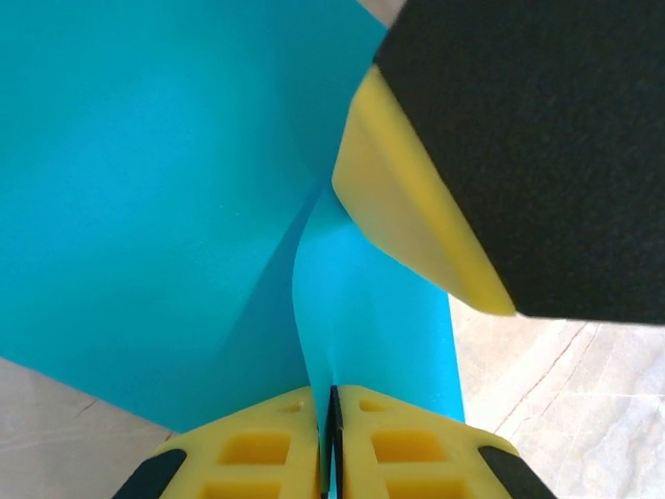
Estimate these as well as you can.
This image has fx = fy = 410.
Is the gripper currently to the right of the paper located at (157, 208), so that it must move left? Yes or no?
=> yes
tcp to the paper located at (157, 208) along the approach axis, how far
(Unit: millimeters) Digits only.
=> 6
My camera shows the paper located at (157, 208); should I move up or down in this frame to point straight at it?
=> up
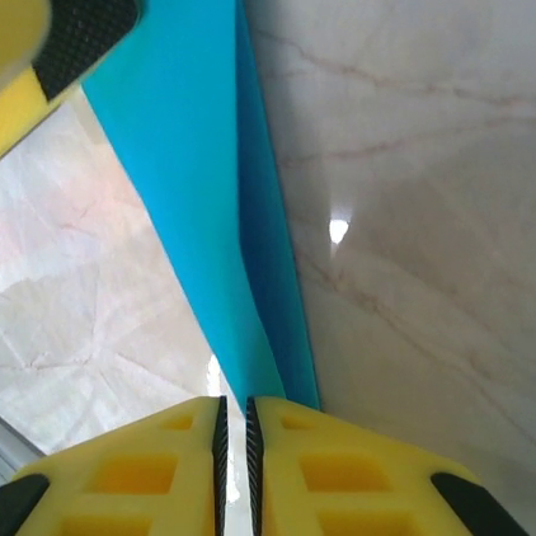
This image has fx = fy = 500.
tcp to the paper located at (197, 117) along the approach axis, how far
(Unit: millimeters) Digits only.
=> 15
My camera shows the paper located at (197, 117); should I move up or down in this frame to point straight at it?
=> up
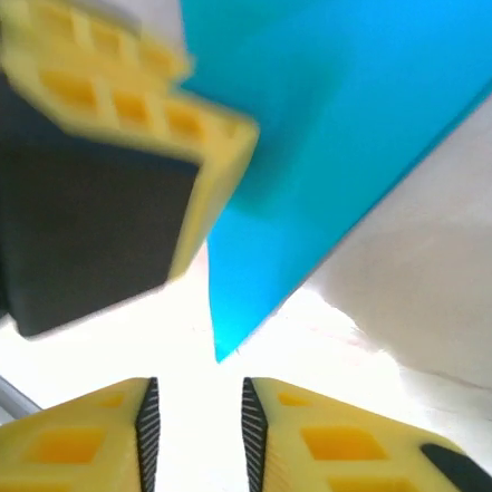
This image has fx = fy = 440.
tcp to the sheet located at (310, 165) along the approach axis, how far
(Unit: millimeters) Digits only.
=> 33
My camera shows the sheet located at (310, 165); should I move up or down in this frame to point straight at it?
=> up
